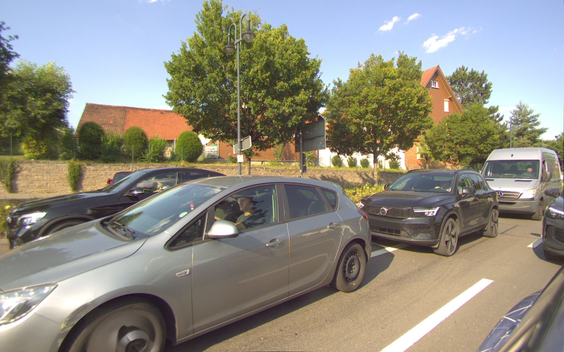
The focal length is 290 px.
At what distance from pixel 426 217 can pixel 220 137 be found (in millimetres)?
10933

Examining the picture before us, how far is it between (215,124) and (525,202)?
39.5 ft

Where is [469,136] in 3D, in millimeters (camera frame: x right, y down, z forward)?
(14713, -2709, 22469)

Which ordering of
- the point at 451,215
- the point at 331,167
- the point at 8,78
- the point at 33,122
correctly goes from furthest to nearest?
1. the point at 331,167
2. the point at 33,122
3. the point at 8,78
4. the point at 451,215

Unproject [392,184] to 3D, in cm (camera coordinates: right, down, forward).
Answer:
(274, 29, 703)

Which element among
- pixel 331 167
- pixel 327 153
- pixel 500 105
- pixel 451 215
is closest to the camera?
pixel 451 215

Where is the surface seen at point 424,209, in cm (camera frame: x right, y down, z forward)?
(266, 64, 531)

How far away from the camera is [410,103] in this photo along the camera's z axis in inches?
656

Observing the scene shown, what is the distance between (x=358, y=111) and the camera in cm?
1645

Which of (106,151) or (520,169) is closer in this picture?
(520,169)

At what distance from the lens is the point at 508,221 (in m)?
9.50

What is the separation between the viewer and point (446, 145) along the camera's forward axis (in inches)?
1005

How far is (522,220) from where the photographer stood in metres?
9.67

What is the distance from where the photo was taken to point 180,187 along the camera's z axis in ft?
11.5

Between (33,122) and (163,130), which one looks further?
(163,130)

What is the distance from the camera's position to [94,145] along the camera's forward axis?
20041 mm

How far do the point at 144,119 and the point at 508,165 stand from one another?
39.5 m

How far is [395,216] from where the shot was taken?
549 cm

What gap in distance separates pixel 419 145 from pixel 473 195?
31.3m

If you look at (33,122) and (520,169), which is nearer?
(520,169)

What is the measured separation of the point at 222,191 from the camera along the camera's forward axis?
273cm

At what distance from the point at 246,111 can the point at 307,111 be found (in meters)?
2.80

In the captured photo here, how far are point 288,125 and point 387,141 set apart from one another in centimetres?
830
